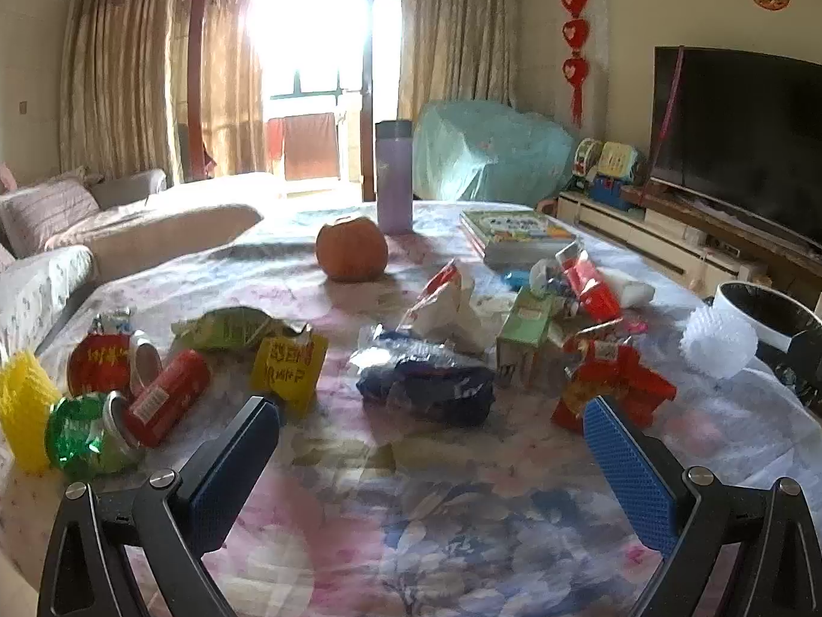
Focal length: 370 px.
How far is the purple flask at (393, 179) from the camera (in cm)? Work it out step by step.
True span: about 6.2 cm
Opposite edges: (375, 180), (412, 179)
Span in pixels = sqrt((412 - 375)^2 + (180 - 179)^2) = 37 px
Depth = focal length * true span / span in pixels = 370 * 6.2 / 37 = 62.0 cm
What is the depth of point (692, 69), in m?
1.144
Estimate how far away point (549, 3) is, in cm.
203.4
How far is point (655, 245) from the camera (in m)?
1.419
